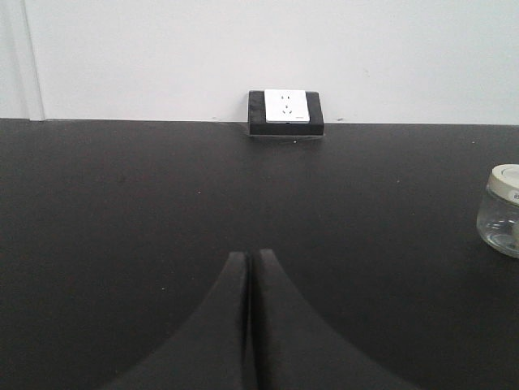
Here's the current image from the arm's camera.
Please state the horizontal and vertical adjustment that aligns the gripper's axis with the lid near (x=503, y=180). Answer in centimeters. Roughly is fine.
26 cm to the right, 8 cm down

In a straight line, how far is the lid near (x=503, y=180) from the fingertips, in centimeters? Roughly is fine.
38 cm

